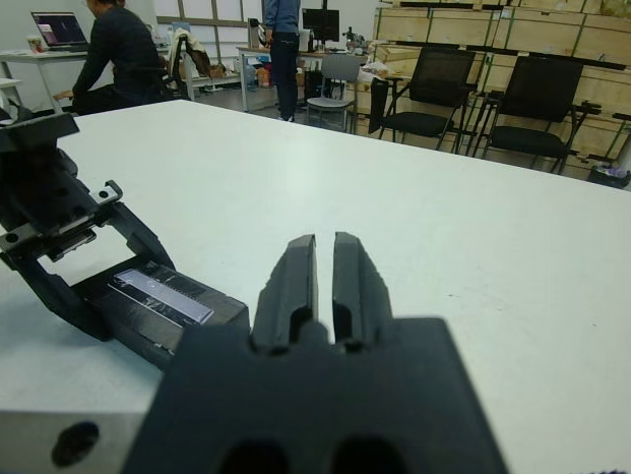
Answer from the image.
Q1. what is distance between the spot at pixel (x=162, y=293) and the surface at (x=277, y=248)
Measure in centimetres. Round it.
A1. Around 12 cm.

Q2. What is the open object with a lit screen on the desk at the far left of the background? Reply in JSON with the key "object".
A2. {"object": "laptop"}

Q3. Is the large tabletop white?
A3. Yes, the large tabletop is white.

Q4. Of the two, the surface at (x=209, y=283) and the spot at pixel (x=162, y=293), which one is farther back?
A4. The more distant is the surface at (x=209, y=283).

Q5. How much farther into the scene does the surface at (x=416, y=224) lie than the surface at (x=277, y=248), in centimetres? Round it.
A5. Around 5 cm deeper.

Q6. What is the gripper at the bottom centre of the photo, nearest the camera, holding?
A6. It doesn't appear to be holding anything.

